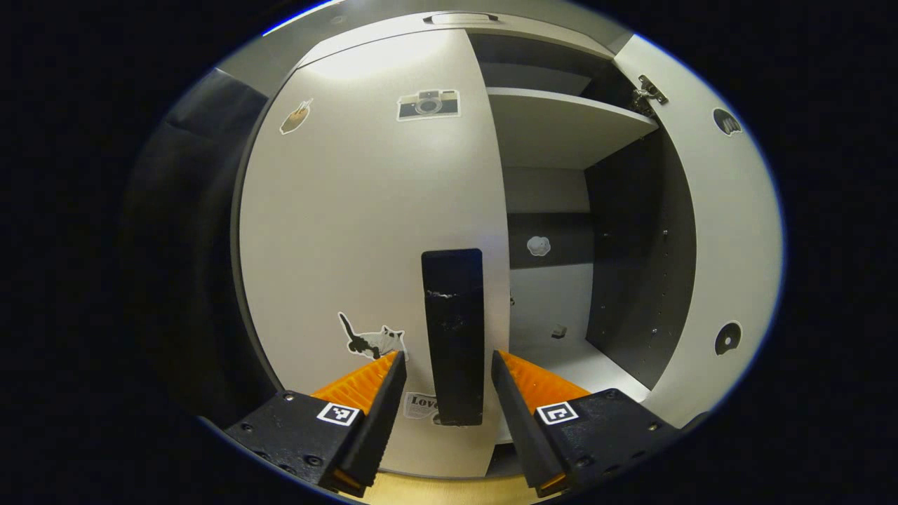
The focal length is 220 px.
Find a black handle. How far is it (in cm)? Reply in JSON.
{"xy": [454, 337], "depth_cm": 10.9}
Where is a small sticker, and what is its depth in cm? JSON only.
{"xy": [421, 403], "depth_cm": 15.2}
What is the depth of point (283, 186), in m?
0.150
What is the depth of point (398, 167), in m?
0.142
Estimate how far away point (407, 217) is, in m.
0.143
